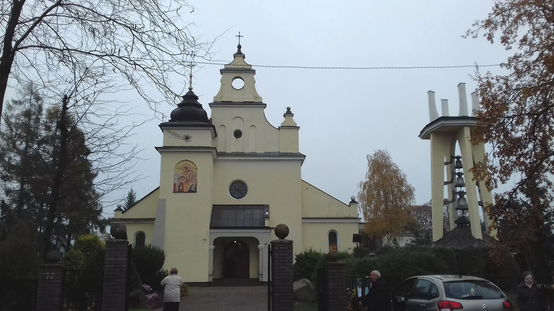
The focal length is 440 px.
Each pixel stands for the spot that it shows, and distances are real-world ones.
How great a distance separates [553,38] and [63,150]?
15.0 meters

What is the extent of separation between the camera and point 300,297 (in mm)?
17109

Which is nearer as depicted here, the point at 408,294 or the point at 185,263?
the point at 408,294

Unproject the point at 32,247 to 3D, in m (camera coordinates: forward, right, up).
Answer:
(10.90, -6.00, -2.27)

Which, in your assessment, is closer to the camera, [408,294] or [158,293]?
[408,294]

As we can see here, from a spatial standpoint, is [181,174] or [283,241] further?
[181,174]

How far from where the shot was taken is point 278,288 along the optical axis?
9.80 metres

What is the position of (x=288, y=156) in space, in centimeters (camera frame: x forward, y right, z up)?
(2695, 70, -6)

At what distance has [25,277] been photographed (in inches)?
413

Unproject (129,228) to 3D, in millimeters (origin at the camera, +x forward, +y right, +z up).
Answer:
(26844, -8907, -4409)

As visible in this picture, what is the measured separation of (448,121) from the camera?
25.1 metres

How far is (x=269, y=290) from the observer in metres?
10.6

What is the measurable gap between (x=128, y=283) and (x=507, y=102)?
36.1ft

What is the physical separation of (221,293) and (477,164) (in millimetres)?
12584

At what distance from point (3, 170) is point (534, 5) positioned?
19.2 m

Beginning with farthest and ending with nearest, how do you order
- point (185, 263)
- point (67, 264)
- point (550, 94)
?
point (185, 263) > point (67, 264) > point (550, 94)

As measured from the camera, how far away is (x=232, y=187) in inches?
1056

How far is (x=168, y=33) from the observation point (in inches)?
312

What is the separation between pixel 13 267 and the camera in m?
10.4

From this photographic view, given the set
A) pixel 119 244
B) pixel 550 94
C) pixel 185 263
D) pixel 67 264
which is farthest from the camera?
pixel 185 263

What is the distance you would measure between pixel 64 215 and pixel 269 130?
1290 cm

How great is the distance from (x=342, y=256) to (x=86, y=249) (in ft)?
36.4

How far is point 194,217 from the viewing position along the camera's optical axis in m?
23.9
